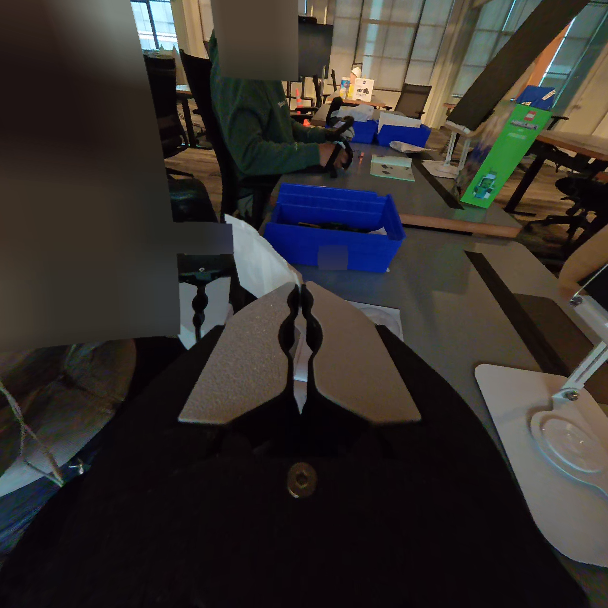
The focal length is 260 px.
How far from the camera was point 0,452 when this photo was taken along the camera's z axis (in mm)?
263

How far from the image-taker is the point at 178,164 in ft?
10.69

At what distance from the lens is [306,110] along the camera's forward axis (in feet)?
10.20

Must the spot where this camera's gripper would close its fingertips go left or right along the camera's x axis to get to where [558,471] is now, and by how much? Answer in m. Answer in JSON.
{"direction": "right", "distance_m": 0.305}

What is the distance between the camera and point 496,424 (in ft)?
1.12

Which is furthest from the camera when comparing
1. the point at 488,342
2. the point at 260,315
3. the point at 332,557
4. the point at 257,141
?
the point at 257,141

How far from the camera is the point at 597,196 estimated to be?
198.7 centimetres

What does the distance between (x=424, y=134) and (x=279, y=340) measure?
181.5cm

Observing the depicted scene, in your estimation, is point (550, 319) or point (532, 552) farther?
point (550, 319)

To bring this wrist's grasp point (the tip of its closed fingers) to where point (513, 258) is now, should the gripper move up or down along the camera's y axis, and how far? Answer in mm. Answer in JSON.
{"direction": "up", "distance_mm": 111}

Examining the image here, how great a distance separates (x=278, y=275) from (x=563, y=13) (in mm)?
1361

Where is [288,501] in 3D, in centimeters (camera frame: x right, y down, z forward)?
(-0.3, 3.6, 4.6)

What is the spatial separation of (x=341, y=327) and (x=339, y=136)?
1.06m

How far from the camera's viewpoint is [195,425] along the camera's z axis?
0.06 meters

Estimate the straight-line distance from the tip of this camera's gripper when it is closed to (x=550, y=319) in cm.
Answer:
61.9

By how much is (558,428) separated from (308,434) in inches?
12.87

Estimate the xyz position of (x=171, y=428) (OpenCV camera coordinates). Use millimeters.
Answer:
(-32, 30, 62)

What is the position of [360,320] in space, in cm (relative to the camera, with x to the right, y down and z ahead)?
(2.2, 0.6, 9.7)

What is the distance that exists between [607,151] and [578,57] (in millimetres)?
5691

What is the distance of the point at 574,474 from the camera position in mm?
298

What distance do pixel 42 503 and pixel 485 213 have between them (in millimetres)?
1148

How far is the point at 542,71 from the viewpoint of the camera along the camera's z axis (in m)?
3.72

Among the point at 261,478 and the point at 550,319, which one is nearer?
the point at 261,478

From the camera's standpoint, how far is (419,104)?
153.32 inches

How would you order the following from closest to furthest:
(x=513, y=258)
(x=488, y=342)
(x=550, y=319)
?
(x=488, y=342)
(x=550, y=319)
(x=513, y=258)

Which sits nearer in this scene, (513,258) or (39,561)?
(39,561)

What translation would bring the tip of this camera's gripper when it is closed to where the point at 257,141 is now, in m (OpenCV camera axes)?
(-0.155, -0.543, 0.724)
